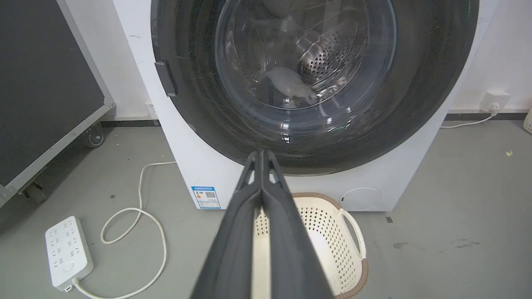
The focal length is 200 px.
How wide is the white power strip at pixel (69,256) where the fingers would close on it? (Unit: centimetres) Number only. 11.7
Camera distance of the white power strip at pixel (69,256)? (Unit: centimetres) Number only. 56.5
